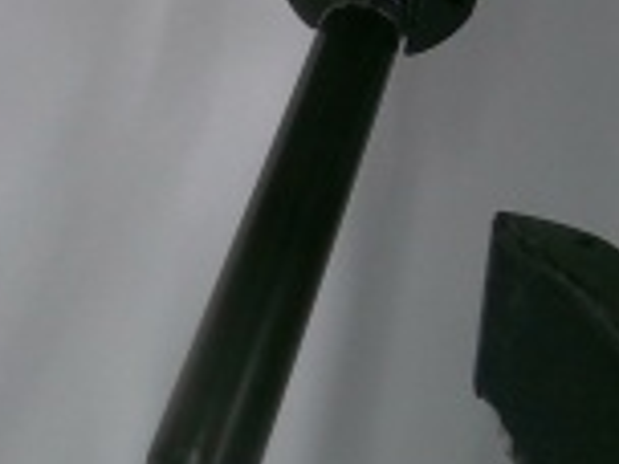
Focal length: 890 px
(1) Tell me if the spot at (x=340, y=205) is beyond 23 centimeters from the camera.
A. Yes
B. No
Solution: B. No
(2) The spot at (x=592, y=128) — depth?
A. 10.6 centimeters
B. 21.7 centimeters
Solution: B. 21.7 centimeters
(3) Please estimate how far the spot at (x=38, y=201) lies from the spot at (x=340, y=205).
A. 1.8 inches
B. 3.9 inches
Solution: B. 3.9 inches
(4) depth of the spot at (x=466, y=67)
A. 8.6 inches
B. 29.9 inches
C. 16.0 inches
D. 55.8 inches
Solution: A. 8.6 inches
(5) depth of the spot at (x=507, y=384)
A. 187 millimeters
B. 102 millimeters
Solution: B. 102 millimeters
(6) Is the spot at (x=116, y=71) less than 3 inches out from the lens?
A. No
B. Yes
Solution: A. No
